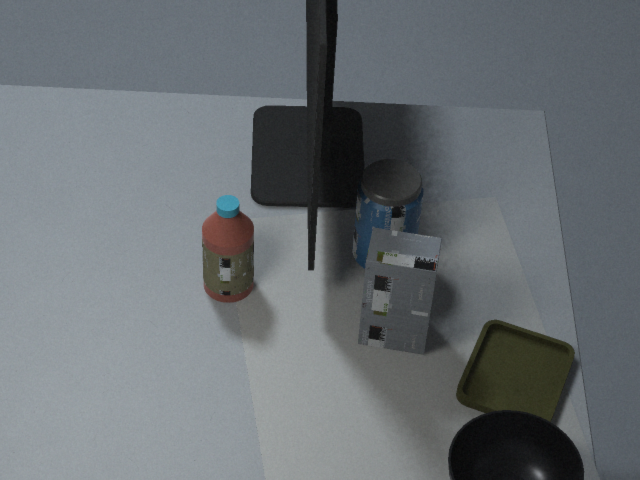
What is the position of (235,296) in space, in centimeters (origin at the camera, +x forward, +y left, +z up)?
(181.3, 11.5, -7.7)

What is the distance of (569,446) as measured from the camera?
5.254 feet

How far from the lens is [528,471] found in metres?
1.639

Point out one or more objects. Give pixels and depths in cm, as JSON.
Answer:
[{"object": "jar", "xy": [386, 202], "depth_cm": 176.6}, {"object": "monitor", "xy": [289, 136], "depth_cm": 204.9}]

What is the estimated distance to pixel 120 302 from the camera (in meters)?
1.813

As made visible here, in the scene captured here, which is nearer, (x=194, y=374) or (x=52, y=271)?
(x=194, y=374)

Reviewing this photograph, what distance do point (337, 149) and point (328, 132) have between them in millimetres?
76

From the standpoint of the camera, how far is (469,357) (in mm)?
1770

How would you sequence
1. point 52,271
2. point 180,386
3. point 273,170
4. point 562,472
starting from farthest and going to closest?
point 273,170 > point 52,271 > point 180,386 > point 562,472

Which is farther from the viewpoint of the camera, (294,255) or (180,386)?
(294,255)

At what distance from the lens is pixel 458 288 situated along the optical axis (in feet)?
6.089

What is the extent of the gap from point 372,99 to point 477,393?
1.607 meters

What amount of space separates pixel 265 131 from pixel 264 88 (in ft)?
3.977

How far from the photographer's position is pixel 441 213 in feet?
6.425

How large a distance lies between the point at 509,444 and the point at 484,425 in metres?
0.044

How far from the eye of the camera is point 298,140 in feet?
6.705

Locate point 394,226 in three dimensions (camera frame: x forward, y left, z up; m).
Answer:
(1.792, -0.100, 0.018)

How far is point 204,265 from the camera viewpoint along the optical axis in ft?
5.888
